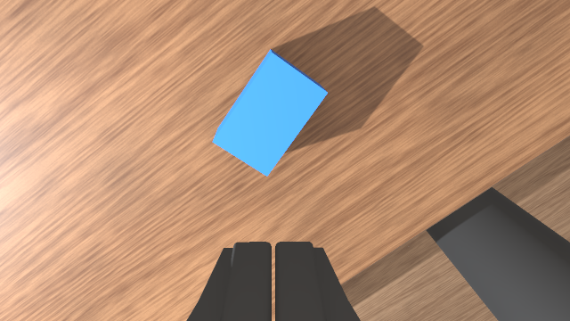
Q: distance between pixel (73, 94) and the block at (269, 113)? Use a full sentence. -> distance from pixel (73, 94) to the block at (269, 113) is roughly 9.8 cm
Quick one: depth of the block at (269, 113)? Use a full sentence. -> The block at (269, 113) sits 18.1 cm from the camera.
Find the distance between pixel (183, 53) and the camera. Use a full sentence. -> From where the picture was taken, pixel (183, 53) is about 19.5 cm away.
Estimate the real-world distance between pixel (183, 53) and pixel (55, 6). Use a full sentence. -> In the real scene, pixel (183, 53) and pixel (55, 6) are separated by 5.9 cm, point to point.
